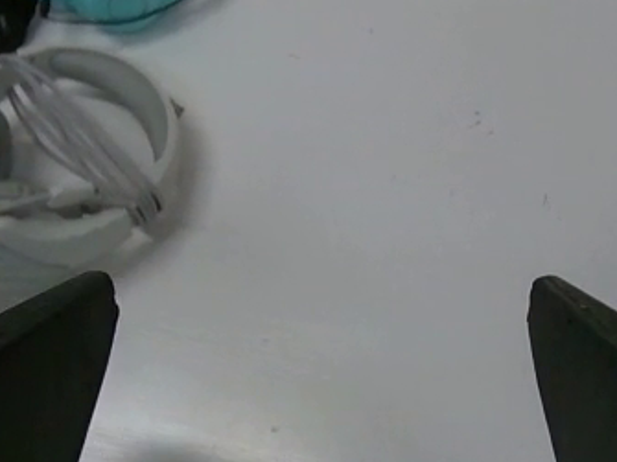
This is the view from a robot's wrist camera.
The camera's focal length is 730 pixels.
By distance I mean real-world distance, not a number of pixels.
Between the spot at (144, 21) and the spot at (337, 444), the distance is 40.5 cm.
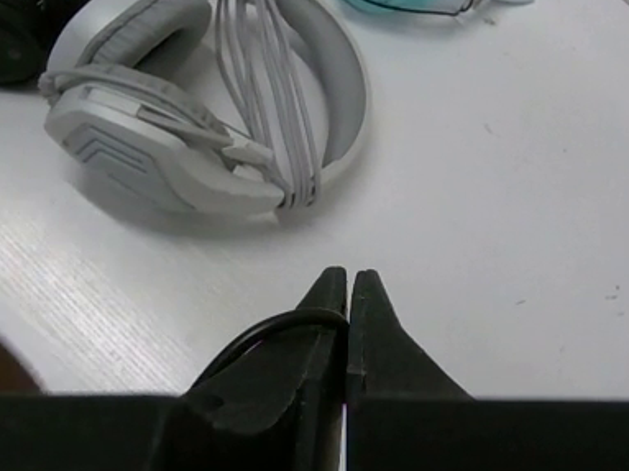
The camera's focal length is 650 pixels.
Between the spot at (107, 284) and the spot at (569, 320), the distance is 33.6 cm.
